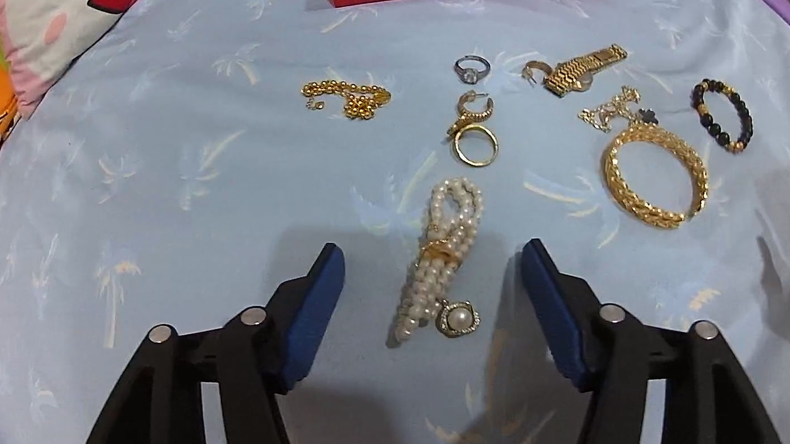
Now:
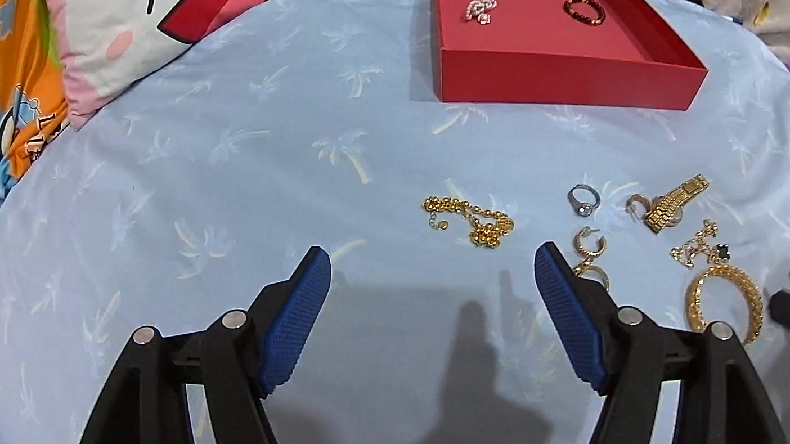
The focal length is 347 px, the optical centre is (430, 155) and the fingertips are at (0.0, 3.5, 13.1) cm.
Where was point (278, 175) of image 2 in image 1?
[182, 96]
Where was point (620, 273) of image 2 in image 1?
[514, 134]
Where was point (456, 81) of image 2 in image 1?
out of view
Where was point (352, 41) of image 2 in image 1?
out of view
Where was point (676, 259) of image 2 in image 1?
[587, 122]
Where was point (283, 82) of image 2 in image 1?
[196, 22]
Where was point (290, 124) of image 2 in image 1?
[197, 53]
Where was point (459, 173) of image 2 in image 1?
[340, 59]
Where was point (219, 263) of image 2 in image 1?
[130, 180]
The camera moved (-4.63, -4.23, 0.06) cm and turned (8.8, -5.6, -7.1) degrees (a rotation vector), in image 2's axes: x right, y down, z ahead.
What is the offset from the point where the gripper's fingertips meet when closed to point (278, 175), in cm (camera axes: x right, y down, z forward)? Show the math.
Same point in image 1: (182, 96)
Lens distortion: too large to triangulate
Depth: about 20.8 cm
Right of the camera: about -9.8 cm
Down from the camera: about 1.3 cm
From the fingertips = (right, down, depth) - fingertips = (-9.8, 1.3, 20.8) - (0.0, 3.5, 13.1) = (-9.8, -2.2, 7.7) cm
Between the fingers? no
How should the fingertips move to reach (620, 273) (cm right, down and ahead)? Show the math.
Same point in image 1: (514, 134)
Lens distortion: too large to triangulate
Depth: about 15.6 cm
Right of the camera: about 10.1 cm
Down from the camera: about 6.3 cm
From the fingertips = (right, down, depth) - fingertips = (10.1, 6.3, 15.6) - (0.0, 3.5, 13.1) = (10.1, 2.8, 2.5) cm
Between the fingers? no
